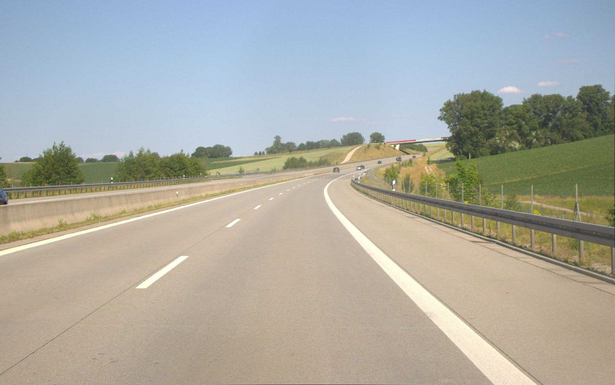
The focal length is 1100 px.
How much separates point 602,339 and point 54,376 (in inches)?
202

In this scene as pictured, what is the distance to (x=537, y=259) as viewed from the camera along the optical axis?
67.5 feet

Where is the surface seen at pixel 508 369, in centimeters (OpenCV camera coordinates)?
(162, 144, 880)

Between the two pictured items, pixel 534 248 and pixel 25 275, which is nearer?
pixel 25 275

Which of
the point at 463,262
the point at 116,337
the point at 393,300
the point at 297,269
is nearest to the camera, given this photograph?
the point at 116,337

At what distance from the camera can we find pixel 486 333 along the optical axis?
10.8m

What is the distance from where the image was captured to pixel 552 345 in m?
10.1

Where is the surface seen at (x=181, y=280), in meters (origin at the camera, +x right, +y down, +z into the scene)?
(-1.79, 1.32, 15.86)

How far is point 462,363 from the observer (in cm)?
912

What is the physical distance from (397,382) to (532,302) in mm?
5631

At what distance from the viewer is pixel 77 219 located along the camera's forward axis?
32300 millimetres

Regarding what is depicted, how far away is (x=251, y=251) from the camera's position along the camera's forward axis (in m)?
21.9

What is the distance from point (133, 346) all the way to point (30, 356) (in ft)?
3.33

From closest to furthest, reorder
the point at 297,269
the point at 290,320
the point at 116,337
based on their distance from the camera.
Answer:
the point at 116,337 < the point at 290,320 < the point at 297,269

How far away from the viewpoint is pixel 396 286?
15.3 metres

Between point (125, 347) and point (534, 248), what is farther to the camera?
point (534, 248)

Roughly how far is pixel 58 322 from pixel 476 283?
6.72m

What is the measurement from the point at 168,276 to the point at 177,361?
7498 mm

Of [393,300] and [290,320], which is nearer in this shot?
[290,320]

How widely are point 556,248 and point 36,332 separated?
1437cm

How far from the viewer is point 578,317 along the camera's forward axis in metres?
12.2

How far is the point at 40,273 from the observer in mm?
16899

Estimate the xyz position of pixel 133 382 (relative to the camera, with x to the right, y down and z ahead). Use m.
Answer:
(-1.28, 1.43, 8.14)
